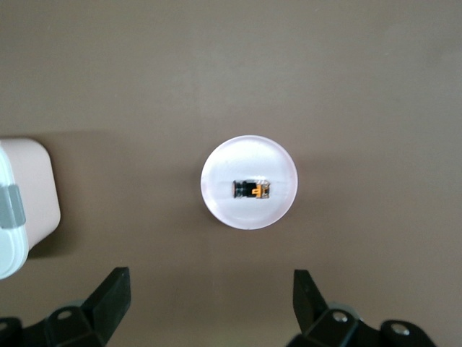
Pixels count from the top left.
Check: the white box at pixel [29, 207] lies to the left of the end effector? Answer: yep
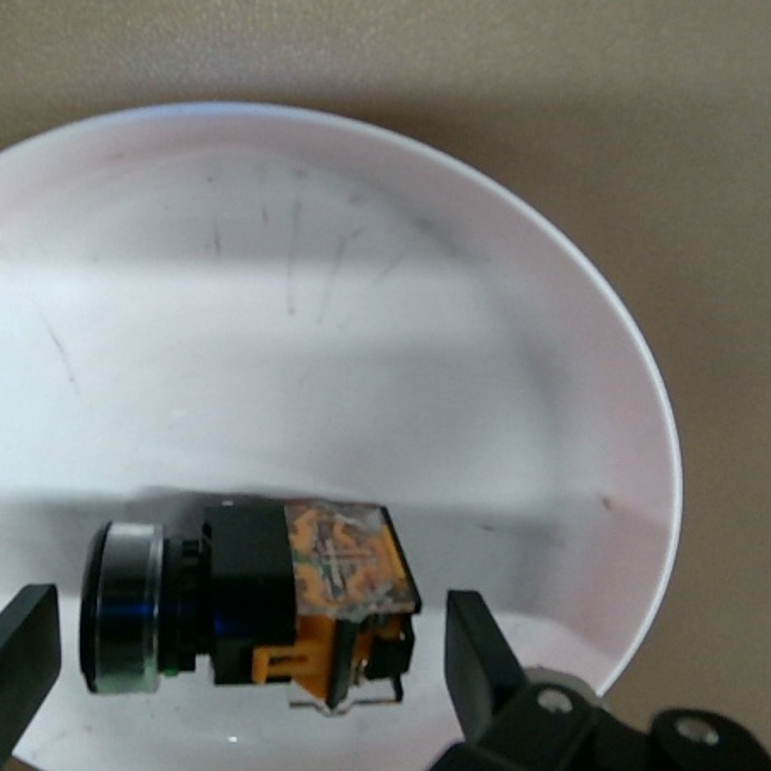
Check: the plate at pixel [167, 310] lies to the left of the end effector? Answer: yep
